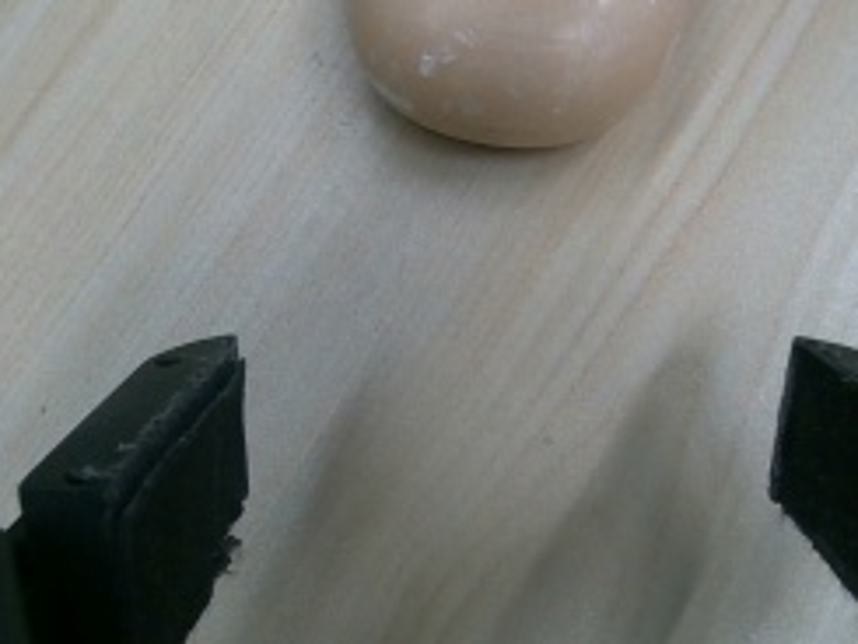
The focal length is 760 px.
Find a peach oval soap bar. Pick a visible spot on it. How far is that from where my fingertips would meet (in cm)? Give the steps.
Where the fingertips would meet: pixel (509, 386), depth ≈ 11.4 cm
Peach oval soap bar: pixel (520, 12), depth ≈ 11.4 cm
Ahead = object depth − fingertip depth = 11.4 − 11.4 = 0.0 cm
Right of the fingertips ≈ 0.2 cm
Down from the fingertips ≈ -5.6 cm
Total distance = √(ahead² + right² + down²) = √(0.0² + 0.2² + (-5.6)²) = 5.6 cm
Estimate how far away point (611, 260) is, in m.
0.128
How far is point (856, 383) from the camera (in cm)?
8.1
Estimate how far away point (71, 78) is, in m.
0.141
